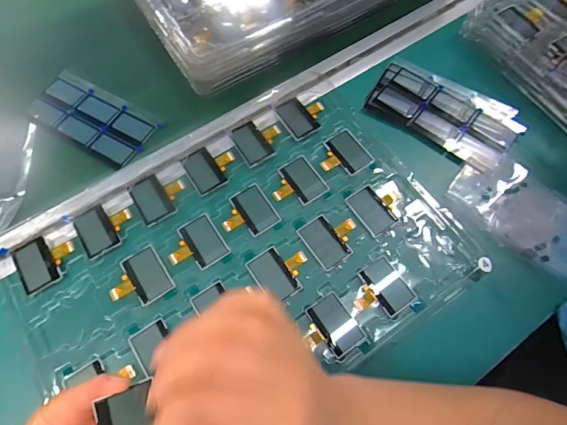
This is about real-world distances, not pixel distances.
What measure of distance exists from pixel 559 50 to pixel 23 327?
0.576m

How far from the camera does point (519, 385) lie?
48.5cm

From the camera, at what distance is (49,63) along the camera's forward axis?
408 millimetres

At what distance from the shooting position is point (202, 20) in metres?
0.386

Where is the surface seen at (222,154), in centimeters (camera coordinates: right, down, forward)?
(-6.1, -5.8, 35.9)

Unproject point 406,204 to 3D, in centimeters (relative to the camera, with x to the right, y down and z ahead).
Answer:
(11.7, -0.7, 34.0)

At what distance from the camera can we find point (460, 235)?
32.4 cm

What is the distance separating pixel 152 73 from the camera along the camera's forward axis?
40.8 centimetres

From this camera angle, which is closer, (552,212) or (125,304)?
(125,304)

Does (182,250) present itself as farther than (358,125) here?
No

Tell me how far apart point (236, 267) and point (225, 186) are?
80 mm

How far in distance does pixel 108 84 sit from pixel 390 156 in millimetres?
320

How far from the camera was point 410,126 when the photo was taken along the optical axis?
374 mm

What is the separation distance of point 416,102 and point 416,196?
0.111 m

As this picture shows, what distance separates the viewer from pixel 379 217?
33.5 cm

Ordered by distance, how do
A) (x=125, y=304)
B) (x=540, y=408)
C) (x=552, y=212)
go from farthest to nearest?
1. (x=552, y=212)
2. (x=125, y=304)
3. (x=540, y=408)

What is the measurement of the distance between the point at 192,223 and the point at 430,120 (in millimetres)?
265

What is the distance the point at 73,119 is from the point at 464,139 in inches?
16.13

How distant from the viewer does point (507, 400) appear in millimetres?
237

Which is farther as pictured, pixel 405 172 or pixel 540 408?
pixel 405 172

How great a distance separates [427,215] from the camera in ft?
1.095

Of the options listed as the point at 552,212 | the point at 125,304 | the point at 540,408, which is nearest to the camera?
the point at 540,408

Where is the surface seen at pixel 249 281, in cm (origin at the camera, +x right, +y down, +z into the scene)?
(-3.0, 6.1, 31.3)
